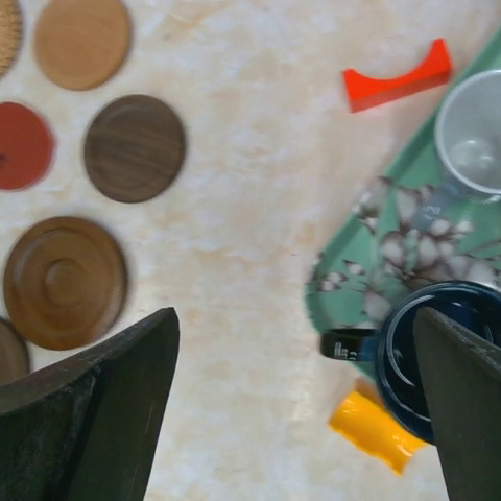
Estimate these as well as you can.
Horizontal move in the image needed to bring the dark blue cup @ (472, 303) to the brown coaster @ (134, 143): left.
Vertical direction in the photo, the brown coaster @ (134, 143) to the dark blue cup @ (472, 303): down.
